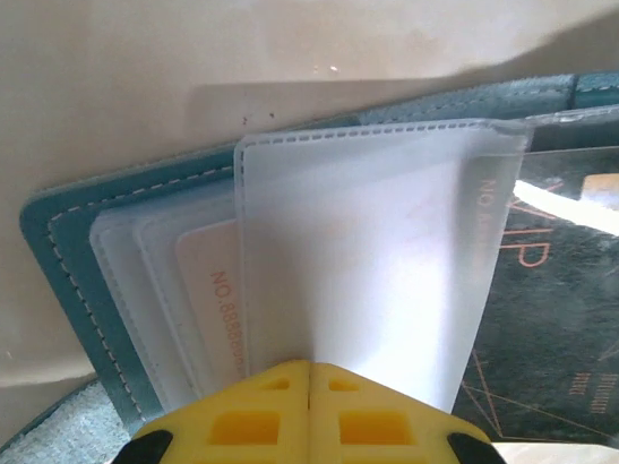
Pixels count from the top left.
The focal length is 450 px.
I'd like the distance from the camera to the card holder at 65,245.
(1) 0.07 meters
(2) 0.11 meters
-> 1
Depth estimate for the point at 84,292, please.
(1) 0.07 meters
(2) 0.34 meters
(3) 0.72 meters
(4) 0.16 meters
-> 1
camera to the pale card at 214,309 distance pls
(1) 0.08 meters
(2) 0.12 meters
-> 1
The point at 565,397 closer than the point at 591,122?
(1) No
(2) Yes
-> 1
